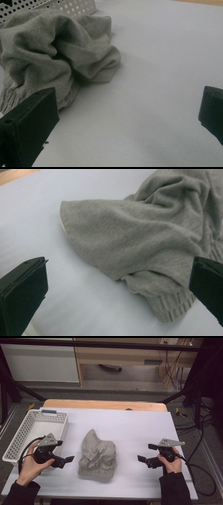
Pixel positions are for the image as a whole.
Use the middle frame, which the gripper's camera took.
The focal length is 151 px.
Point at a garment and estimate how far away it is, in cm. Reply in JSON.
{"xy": [153, 235], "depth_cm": 16.3}
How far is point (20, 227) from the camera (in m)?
0.266
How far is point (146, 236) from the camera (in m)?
0.168
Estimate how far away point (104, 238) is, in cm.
19.8
